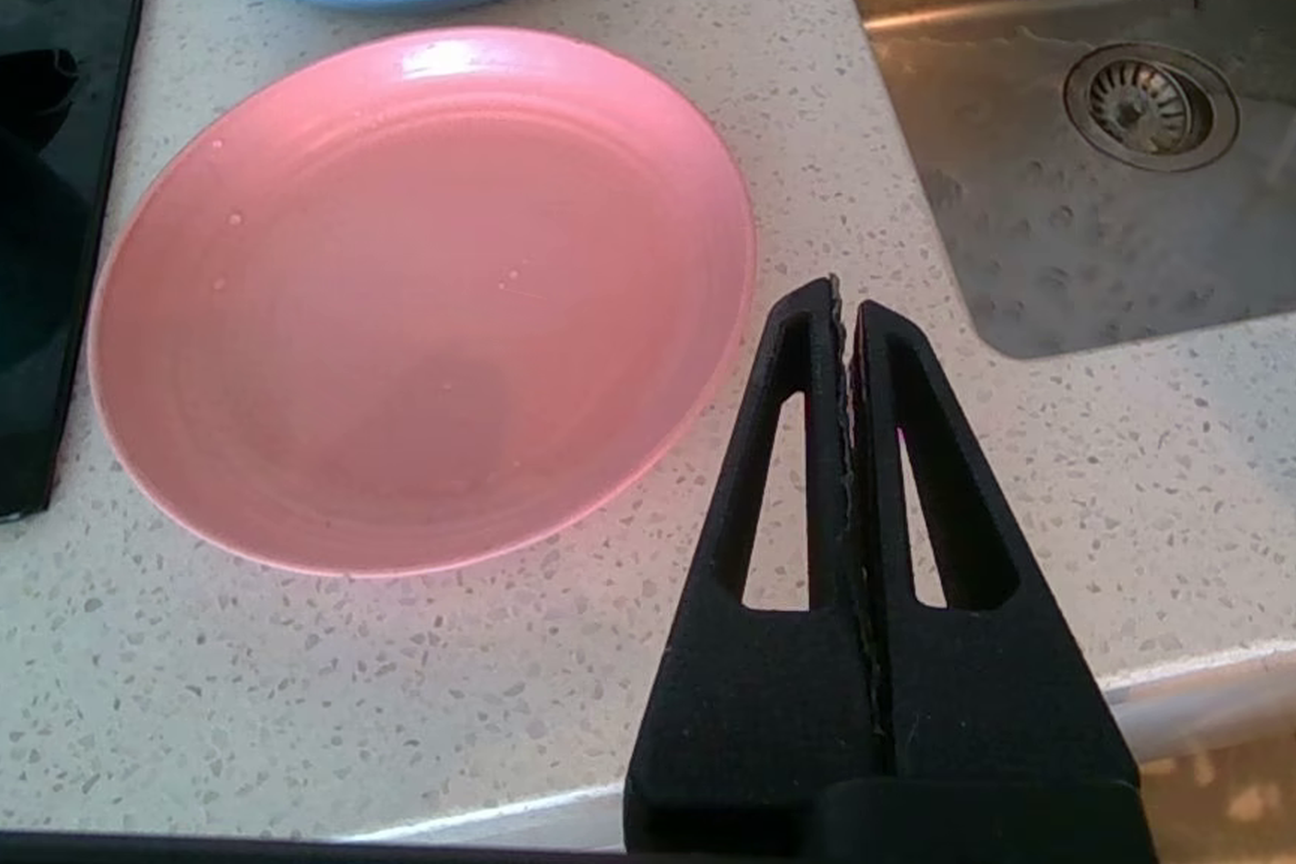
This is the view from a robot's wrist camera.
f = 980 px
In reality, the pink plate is 19.7 cm wide.
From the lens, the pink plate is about 31.9 cm away.
